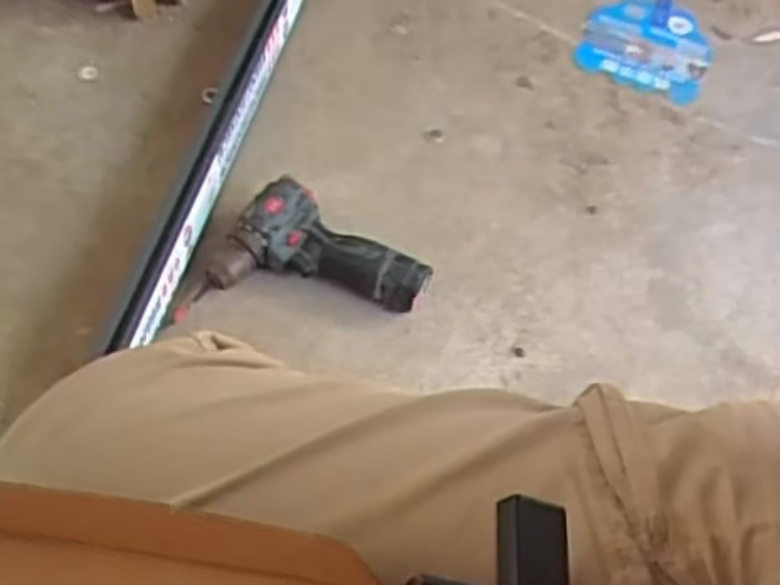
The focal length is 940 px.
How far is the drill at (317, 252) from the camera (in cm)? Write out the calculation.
Endpoints: (203, 272), (433, 272)
True size ≈ 24.6 cm
Apparent size = 433 − 203 = 230 px
Distance from the camera = focal length × true size ÷ apparent size = 940 × 24.6 ÷ 230 = 100.5 cm
